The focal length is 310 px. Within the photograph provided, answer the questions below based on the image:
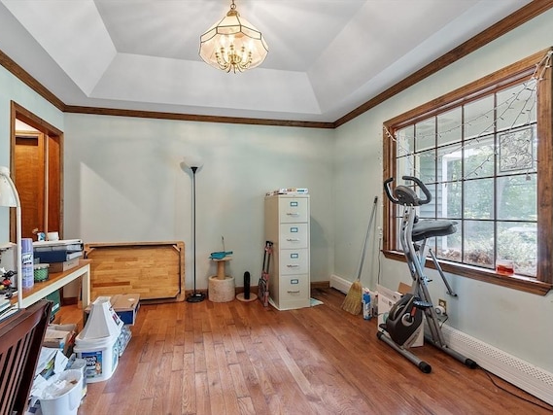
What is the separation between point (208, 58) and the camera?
8.04ft

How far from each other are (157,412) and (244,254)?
2538mm

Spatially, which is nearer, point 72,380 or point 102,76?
point 72,380

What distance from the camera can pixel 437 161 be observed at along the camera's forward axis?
9.64ft

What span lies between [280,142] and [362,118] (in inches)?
45.4

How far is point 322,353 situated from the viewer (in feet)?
8.35

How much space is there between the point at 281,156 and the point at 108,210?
2.40 m

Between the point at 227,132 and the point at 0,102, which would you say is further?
the point at 227,132

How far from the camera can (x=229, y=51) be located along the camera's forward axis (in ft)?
7.49

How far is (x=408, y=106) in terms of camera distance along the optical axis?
3.11 m

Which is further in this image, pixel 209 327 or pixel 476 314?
pixel 209 327

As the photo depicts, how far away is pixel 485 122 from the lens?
2.52 m

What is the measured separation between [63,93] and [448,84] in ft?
12.6

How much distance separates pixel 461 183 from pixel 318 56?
1.97 metres

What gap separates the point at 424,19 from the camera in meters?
2.27

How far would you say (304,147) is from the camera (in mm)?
4509

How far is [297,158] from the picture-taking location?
14.7 ft

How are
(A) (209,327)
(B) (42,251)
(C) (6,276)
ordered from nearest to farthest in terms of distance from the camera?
(C) (6,276)
(B) (42,251)
(A) (209,327)

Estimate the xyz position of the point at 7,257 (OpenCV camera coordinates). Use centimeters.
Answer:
(-166, 30, 183)

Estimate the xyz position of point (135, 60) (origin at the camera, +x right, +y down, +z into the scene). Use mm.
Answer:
(-1535, -1597, 3289)

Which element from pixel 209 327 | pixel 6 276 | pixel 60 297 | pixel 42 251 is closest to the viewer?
pixel 6 276

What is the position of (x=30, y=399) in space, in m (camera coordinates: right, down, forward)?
(-1.29, 1.01, 1.57)

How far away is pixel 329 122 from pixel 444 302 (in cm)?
287
